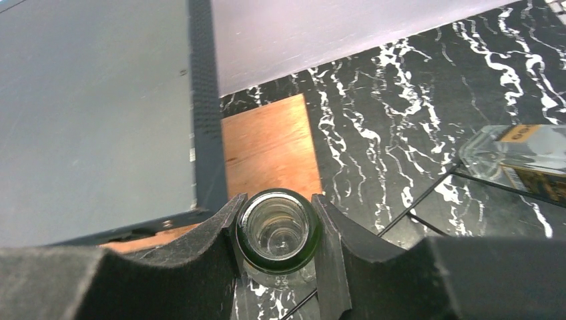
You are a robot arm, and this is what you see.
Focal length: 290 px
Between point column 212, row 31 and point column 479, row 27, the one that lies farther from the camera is point column 479, row 27.
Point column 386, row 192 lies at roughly 42.5 centimetres from the camera.
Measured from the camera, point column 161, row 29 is 22.0 centimetres away.
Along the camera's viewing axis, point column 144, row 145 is 19.0 centimetres out.
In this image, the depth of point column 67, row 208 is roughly 19.6 centimetres.
